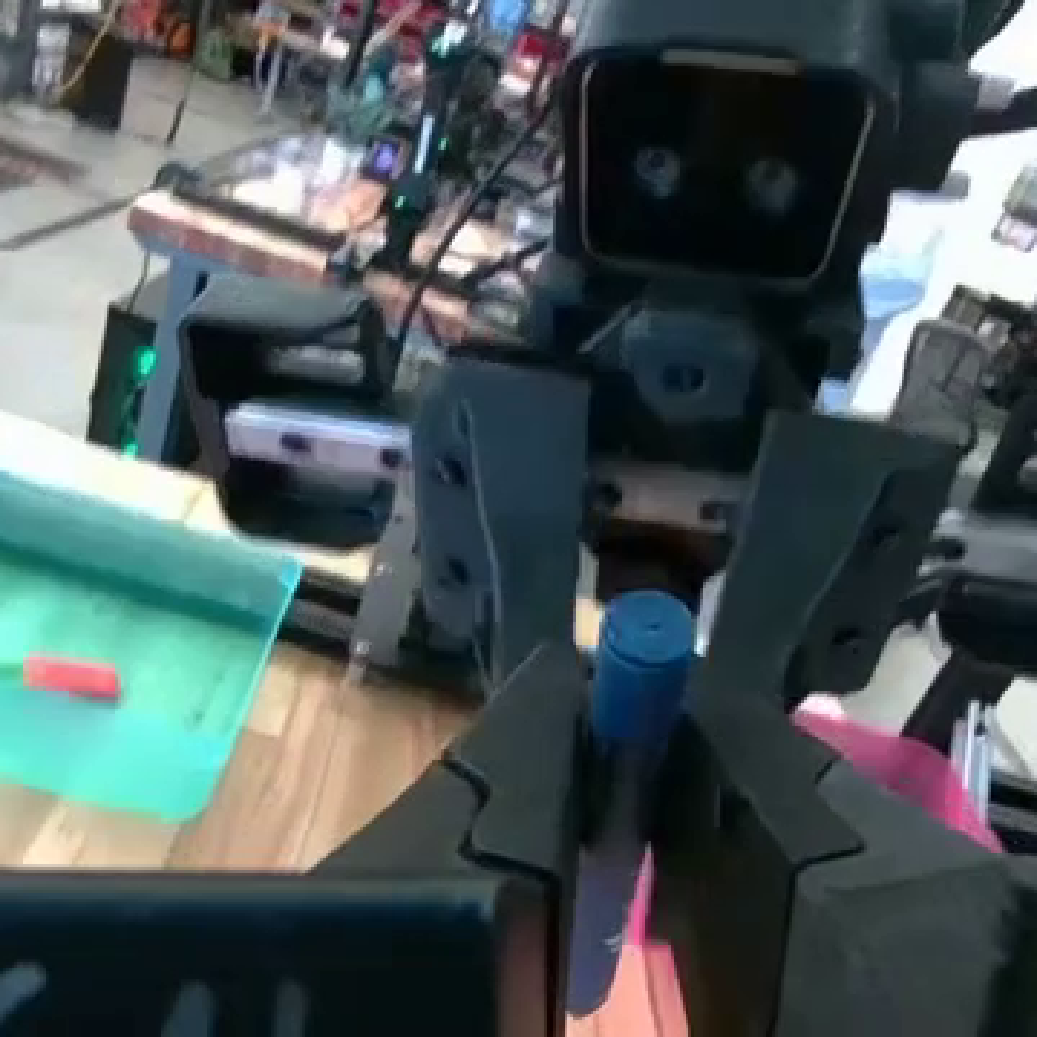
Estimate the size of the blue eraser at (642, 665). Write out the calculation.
True size ≈ 1.4 cm
Endpoints: (635, 740), (651, 591)
Size in the image = √((651 − 635)² + (740 − 591)²) = 150 px
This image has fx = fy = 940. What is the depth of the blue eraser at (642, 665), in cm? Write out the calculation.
Depth = focal length × true size ÷ size in the image = 940 × 1.4 ÷ 150 = 8.8 cm
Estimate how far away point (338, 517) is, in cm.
20.4
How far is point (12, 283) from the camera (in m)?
3.337
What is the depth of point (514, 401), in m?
0.159
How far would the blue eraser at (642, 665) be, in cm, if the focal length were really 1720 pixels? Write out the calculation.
Depth = focal length × true size ÷ size in the image = 1720 × 1.4 ÷ 150 = 16.1 cm
